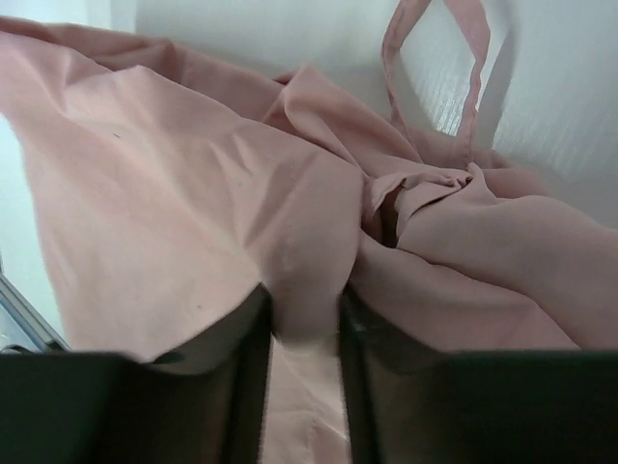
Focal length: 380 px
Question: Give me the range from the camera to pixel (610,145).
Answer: 0.121 metres

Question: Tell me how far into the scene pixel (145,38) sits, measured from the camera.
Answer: 0.198 metres

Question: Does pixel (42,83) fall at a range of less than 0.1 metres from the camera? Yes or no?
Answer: no

